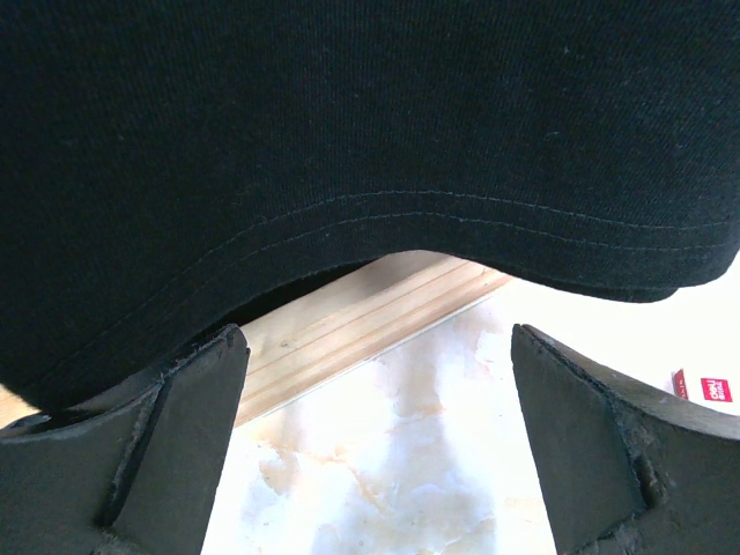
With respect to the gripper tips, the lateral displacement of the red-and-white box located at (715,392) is 14.2 centimeters to the right.
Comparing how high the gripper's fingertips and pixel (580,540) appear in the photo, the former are higher.
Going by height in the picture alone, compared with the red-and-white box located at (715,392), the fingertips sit higher.
